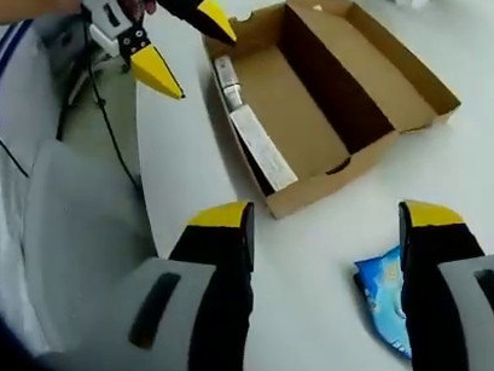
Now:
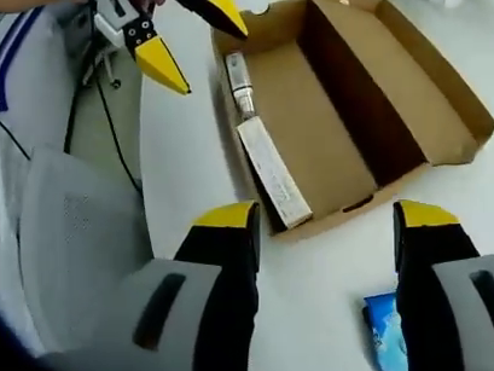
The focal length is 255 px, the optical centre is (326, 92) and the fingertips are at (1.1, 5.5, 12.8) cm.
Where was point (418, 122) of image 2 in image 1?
[385, 101]
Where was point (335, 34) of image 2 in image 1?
[312, 36]
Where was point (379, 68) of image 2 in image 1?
[352, 62]
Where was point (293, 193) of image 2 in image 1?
[281, 165]
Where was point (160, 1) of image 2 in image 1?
[150, 11]
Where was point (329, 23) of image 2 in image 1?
[306, 27]
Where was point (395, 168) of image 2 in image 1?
[366, 138]
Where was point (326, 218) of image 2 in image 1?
[310, 179]
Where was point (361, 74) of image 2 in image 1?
[336, 68]
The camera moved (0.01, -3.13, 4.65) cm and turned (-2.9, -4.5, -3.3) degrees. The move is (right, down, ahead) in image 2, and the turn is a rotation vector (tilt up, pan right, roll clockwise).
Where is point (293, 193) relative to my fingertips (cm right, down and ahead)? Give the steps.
Match in image 1: (281, 165)
Lens distortion: too large to triangulate
Estimated depth ≈ 21.9 cm
Right of the camera ≈ -3.0 cm
Down from the camera ≈ 9.3 cm
From the fingertips = (right, down, depth) − fingertips = (-3.0, 9.3, 21.9) − (1.1, 5.5, 12.8) = (-4.1, 3.8, 9.1) cm
Between the fingers? no
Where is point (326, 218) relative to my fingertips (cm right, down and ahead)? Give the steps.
Match in image 1: (310, 179)
Lens distortion: too large to triangulate
Estimated depth ≈ 18.1 cm
Right of the camera ≈ 0.0 cm
Down from the camera ≈ 9.8 cm
From the fingertips = (right, down, depth) − fingertips = (0.0, 9.8, 18.1) − (1.1, 5.5, 12.8) = (-1.1, 4.3, 5.3) cm
Between the fingers? no
